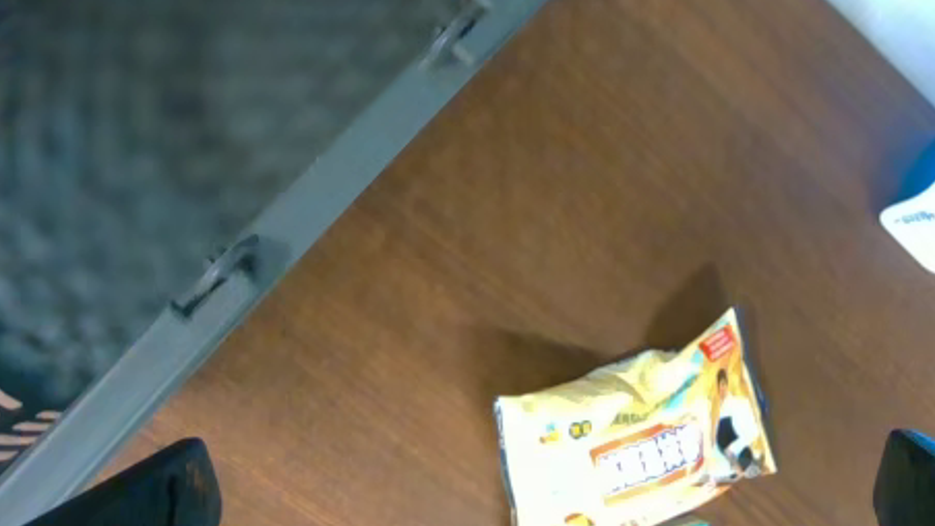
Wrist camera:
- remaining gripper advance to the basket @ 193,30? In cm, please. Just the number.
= 37.1
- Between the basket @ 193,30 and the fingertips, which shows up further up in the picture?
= the basket @ 193,30
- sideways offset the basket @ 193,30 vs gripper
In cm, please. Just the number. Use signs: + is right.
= -23.1
